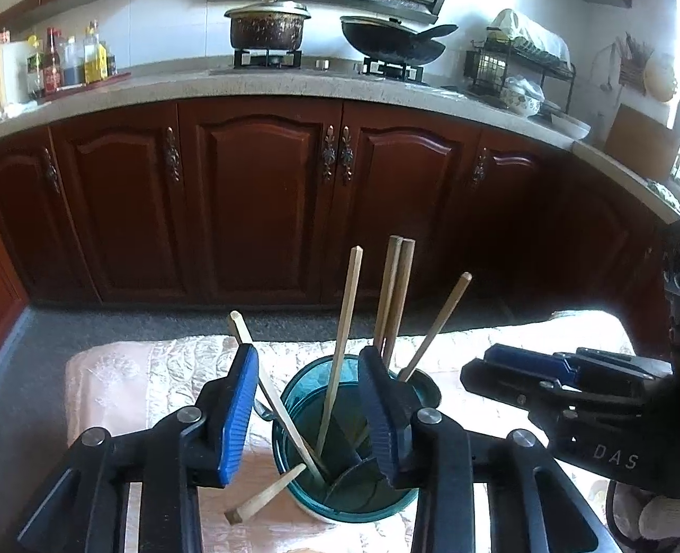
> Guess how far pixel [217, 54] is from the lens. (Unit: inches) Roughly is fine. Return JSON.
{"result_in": 39}
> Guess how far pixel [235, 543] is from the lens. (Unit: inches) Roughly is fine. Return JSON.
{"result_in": 8}
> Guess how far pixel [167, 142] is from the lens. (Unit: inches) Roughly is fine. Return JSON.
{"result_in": 27}
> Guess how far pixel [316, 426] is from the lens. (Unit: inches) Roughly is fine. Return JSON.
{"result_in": 9}
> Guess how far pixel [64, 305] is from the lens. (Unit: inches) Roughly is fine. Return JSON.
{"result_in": 38}
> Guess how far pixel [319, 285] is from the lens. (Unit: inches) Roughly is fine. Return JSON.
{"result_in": 42}
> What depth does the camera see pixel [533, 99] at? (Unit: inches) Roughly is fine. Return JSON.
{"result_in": 35}
